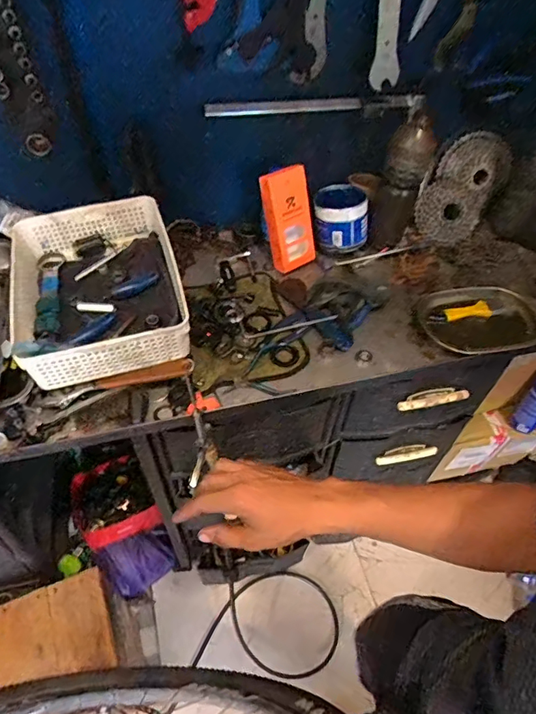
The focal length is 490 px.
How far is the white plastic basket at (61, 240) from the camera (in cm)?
81.1
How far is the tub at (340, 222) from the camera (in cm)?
97.2
